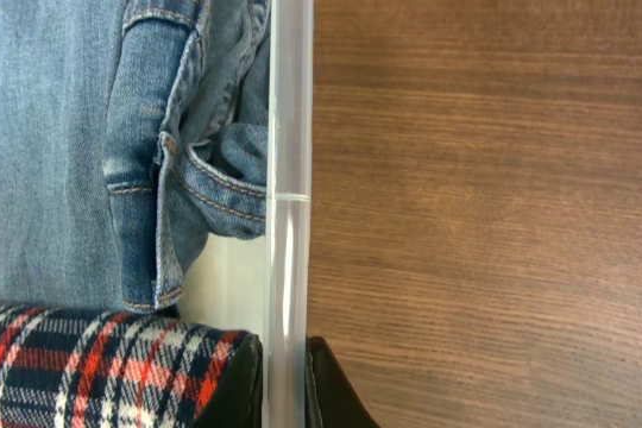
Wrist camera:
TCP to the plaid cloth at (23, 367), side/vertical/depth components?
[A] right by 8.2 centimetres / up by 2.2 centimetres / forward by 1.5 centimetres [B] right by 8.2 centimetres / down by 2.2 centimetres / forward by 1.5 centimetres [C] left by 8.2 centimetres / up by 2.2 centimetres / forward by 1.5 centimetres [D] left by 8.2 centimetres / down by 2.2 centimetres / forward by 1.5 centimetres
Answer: D
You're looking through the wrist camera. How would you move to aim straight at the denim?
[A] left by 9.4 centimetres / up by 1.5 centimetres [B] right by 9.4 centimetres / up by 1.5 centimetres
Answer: A
